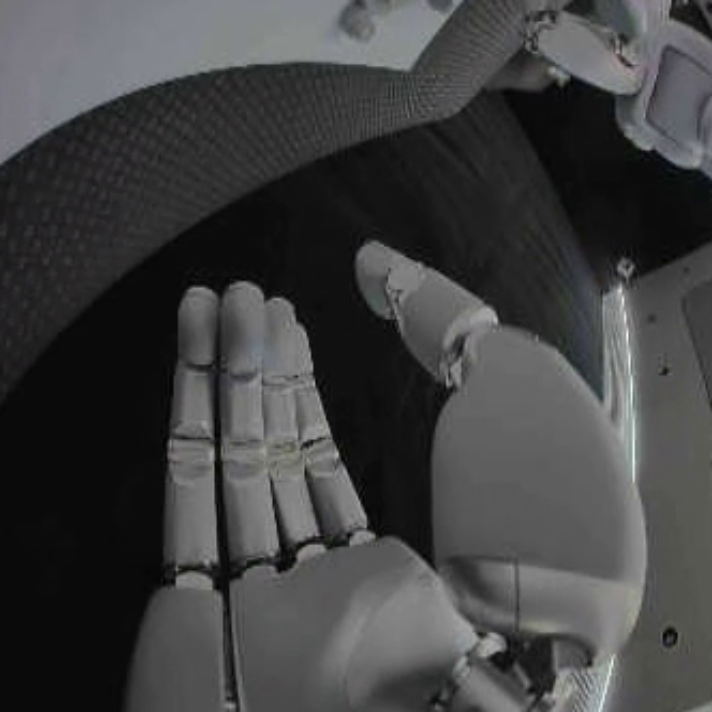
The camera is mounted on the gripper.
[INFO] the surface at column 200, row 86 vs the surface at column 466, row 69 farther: the surface at column 466, row 69
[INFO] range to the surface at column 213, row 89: 0.14 m
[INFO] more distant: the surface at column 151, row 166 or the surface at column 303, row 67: the surface at column 303, row 67
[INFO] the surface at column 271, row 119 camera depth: 0.21 m
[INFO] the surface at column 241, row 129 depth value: 0.19 m
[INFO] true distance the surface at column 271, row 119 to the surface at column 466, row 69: 0.43 m
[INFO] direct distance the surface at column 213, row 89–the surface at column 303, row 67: 0.08 m
